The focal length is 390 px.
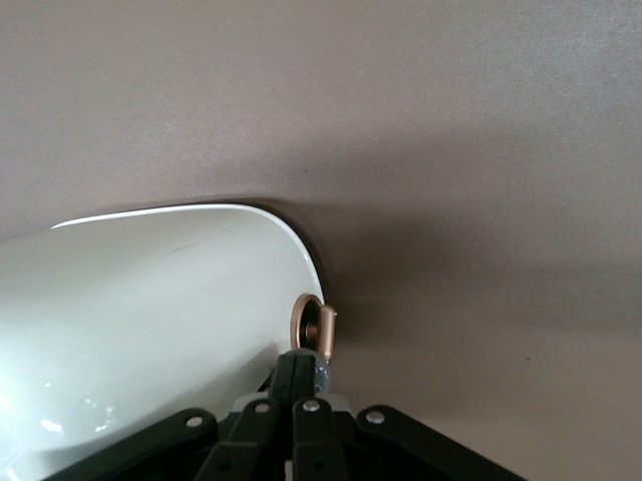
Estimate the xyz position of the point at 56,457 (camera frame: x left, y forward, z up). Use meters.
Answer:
(0.071, 0.101, -0.057)

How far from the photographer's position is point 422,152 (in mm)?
197

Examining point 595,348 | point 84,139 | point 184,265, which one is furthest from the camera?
point 84,139

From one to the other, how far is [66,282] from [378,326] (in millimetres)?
164

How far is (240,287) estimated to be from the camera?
162mm

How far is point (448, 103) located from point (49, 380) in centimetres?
18.9

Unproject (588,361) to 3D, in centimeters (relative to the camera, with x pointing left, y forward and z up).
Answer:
(-13.8, 20.0, -6.3)

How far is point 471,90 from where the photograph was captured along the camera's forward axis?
182mm

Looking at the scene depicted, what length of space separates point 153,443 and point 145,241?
0.310 feet

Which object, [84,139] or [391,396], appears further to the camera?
[84,139]

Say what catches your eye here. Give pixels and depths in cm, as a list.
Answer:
- toaster button (323,335): 19.7 cm

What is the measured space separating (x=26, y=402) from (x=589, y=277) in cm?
22.7

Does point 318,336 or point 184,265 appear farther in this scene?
point 318,336

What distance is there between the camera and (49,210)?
0.982 ft

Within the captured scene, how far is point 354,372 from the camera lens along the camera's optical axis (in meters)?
0.251

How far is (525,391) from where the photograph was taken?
8.53 inches

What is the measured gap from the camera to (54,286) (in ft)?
0.414

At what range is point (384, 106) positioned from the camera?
19.7 cm
